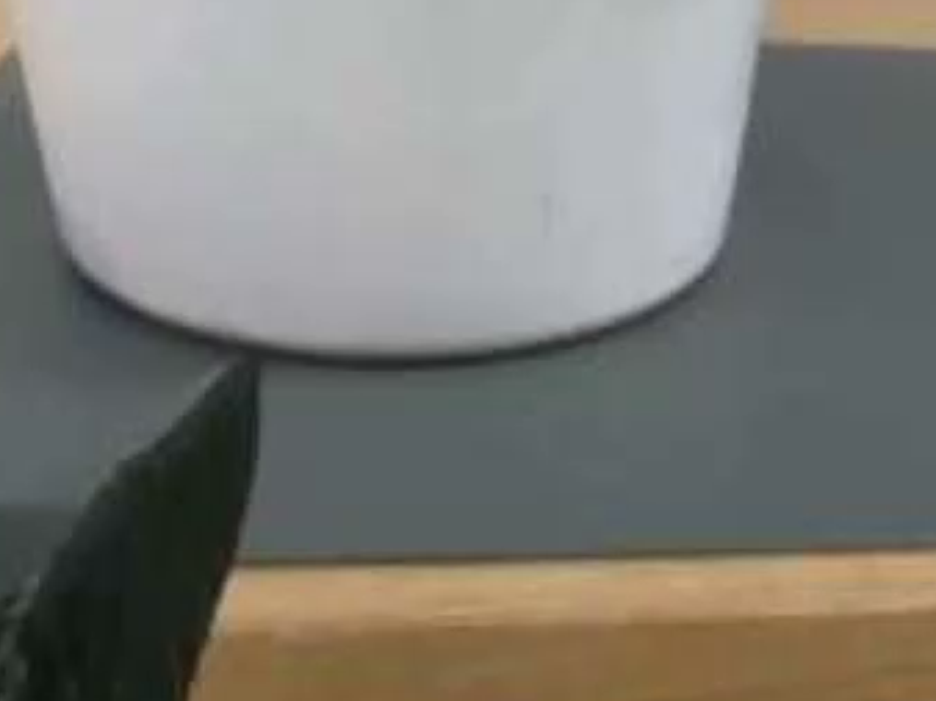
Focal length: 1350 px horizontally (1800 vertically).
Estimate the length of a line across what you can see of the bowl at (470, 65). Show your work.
Actual span ≈ 18.8 cm
Edges: (11, 38), (752, 82)
Apparent span = √((752 - 11)² + (82 - 38)²) = 742 px
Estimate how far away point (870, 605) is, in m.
0.284
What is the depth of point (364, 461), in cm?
30.5
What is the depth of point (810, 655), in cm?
28.4
